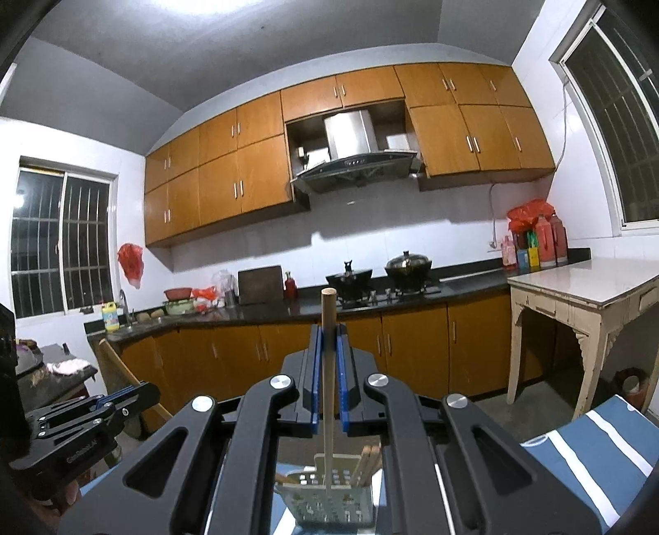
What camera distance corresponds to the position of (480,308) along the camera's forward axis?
1.248 m

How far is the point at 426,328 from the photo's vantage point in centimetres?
132.7

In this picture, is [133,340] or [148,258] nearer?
[133,340]

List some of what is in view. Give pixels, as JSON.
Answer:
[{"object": "green holder", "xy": [333, 491]}]

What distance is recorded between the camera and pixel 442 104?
140.8cm

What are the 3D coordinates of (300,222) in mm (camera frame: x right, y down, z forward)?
(-237, -368, 2061)

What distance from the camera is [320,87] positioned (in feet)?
5.222

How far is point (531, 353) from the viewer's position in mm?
1168

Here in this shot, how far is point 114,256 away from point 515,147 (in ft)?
11.016

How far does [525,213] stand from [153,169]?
340.3 centimetres

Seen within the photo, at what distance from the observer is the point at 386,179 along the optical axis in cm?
186.9

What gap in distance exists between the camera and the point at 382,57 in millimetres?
1495

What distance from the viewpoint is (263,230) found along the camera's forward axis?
2139 millimetres

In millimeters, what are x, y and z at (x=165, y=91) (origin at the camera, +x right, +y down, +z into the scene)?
(-1447, -1555, 1480)

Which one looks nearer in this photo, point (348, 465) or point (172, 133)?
point (348, 465)

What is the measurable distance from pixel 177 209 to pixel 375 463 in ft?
7.640

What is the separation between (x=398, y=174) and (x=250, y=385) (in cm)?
187.2

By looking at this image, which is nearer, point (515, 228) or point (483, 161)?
point (483, 161)
